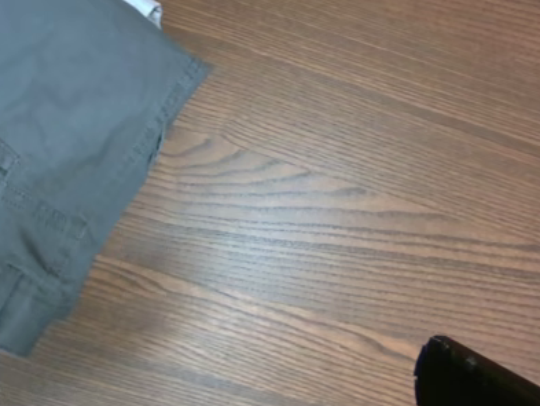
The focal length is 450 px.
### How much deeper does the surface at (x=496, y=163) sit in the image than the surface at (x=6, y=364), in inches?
5.1 inches

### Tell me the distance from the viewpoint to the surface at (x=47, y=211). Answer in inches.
11.3 inches

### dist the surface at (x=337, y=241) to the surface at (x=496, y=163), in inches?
7.1 inches

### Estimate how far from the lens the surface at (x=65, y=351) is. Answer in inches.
13.5 inches

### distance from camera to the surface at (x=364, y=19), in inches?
17.2 inches

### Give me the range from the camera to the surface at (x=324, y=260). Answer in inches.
15.9 inches

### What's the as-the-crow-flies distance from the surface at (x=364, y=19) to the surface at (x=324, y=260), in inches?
9.1 inches

